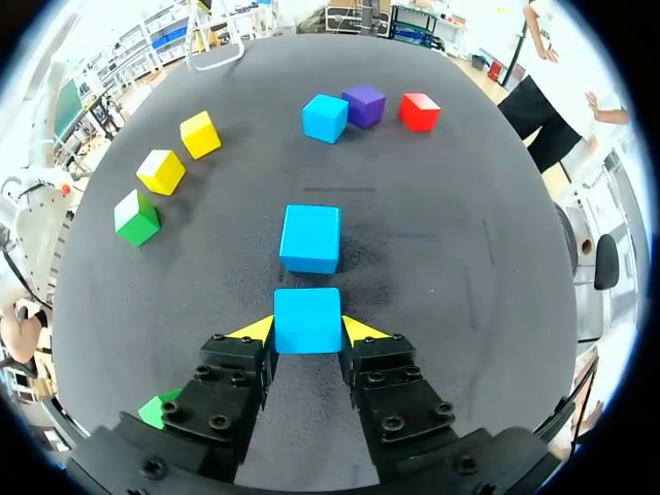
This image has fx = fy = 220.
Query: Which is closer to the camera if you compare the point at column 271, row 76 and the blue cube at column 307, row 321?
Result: the blue cube at column 307, row 321
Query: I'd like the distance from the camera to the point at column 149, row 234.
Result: 5.6 inches
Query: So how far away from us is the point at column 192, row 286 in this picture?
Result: 5.1 inches
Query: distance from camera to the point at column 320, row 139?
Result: 7.0 inches
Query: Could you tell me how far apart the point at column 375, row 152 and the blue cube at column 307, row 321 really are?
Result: 5.8 inches
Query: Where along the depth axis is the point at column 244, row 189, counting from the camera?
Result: 6.3 inches
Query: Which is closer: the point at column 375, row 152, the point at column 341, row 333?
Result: the point at column 341, row 333
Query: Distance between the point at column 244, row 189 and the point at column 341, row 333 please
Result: 4.9 inches
